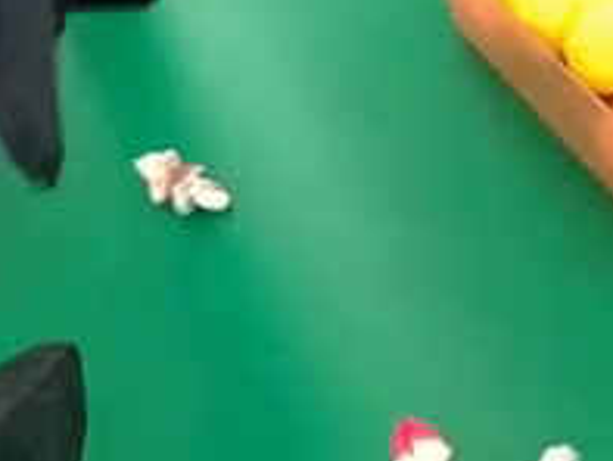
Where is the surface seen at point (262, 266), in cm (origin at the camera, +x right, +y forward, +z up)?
(-2.2, 51.7, -1.8)

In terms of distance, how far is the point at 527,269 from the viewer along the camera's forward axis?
0.471 m

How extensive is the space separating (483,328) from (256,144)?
0.636 feet

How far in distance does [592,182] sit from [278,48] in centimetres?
23.5

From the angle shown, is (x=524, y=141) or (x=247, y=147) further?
(x=247, y=147)

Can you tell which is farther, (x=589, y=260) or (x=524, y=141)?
(x=524, y=141)

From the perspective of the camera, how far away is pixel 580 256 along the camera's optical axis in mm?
467

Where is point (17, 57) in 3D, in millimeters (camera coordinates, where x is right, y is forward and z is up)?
(-63, 225, 38)

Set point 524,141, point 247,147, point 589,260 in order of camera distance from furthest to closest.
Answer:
point 247,147, point 524,141, point 589,260

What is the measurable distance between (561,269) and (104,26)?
401 mm

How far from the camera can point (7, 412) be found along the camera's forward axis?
0.090 metres

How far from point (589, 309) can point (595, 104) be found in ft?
0.296

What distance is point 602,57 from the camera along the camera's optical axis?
443 millimetres

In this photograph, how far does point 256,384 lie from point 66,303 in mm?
129

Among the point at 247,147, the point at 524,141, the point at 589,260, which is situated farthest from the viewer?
the point at 247,147

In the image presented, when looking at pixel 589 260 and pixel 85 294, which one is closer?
pixel 589 260

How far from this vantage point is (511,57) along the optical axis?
0.527 meters

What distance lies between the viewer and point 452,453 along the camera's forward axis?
415 mm

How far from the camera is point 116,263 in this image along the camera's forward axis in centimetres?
54.8

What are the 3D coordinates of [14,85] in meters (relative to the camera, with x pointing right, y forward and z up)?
(-0.064, 0.226, 0.032)

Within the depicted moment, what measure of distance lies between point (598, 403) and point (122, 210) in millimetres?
289

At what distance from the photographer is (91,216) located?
1.906 ft

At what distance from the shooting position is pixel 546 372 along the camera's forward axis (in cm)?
42.9
